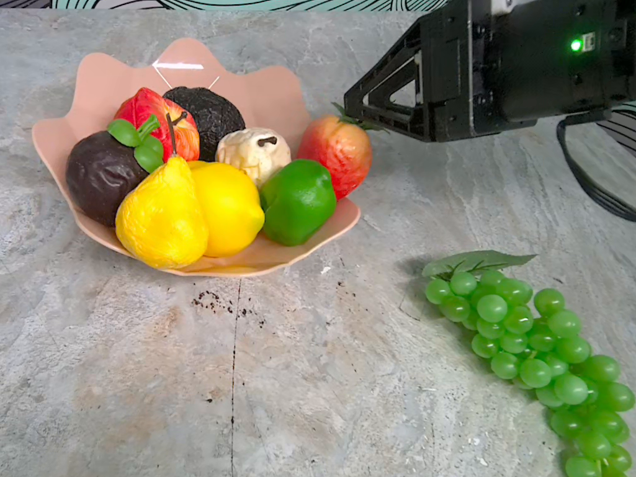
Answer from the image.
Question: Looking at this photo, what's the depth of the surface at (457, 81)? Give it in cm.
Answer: 24.2 cm

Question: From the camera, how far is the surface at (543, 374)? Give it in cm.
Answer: 32.3 cm

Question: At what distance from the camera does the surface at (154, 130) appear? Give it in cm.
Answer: 28.0 cm

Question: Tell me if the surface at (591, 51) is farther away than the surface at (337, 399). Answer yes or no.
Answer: no

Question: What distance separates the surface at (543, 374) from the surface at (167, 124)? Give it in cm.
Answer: 31.4 cm

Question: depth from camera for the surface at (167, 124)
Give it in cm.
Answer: 29.8 cm

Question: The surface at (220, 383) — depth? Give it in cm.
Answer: 27.4 cm

